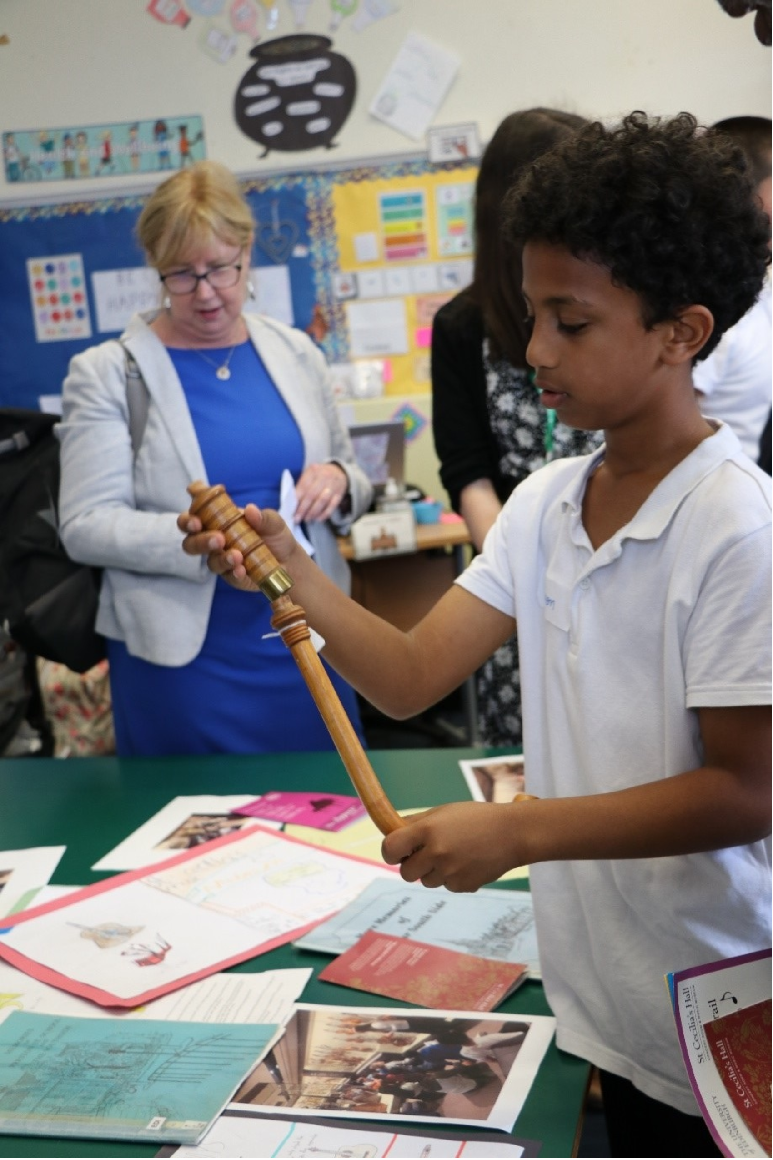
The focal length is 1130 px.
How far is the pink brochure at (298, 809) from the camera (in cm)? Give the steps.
Edges: (248, 803), (364, 816)
Physical size ≈ 14.2 cm
Size in the image = sqrt((364 - 248)^2 + (816 - 803)^2) = 117 px
Depth = focal length * physical size / size in the image = 1130 * 14.2 / 117 = 137.1 cm
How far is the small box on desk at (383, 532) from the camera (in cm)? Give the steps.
Edges: (350, 539), (415, 528)
Physical size ≈ 17.0 cm
Size in the image = sqrt((415 - 350)^2 + (539 - 528)^2) = 66 px
Depth = focal length * physical size / size in the image = 1130 * 17.0 / 66 = 291.1 cm
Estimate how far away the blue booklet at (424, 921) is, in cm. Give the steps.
Edges: (296, 941), (539, 971)
Physical size ≈ 23.8 cm
Size in the image = sqrt((539 - 296)^2 + (971 - 941)^2) = 245 px
Depth = focal length * physical size / size in the image = 1130 * 23.8 / 245 = 109.8 cm
